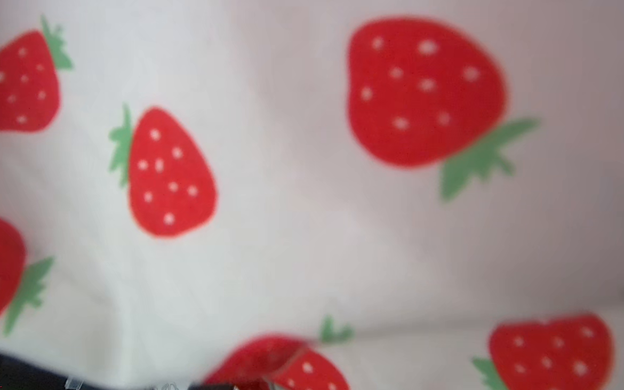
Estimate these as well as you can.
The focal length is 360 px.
**Is the spot at pixel <336, 389> set back farther from the camera than the spot at pixel <123, 40>? True or false?**
True.

**Tell me the distance from the viewpoint to the spot at pixel <68, 30>. Use m.**
0.051

**Guess how far the spot at pixel <87, 41> is from the lens. Use m.**
0.051

**Compute the norm of the vector from the spot at pixel <336, 389> to the spot at pixel <87, 41>. Use m.**
0.070

